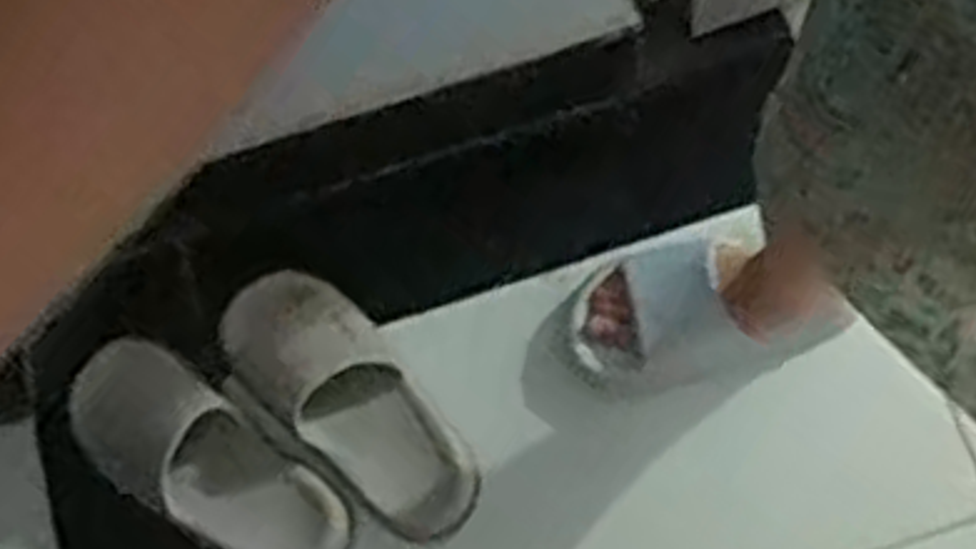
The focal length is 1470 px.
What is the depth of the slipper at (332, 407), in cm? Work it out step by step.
Edge pixels: (239, 291), (459, 530)
Real size parallel to the image plane ≈ 28.1 cm
Size in the image = sqrt((459 - 239)^2 + (530 - 291)^2) = 325 px
Depth = focal length * real size / size in the image = 1470 * 28.1 / 325 = 127.1 cm
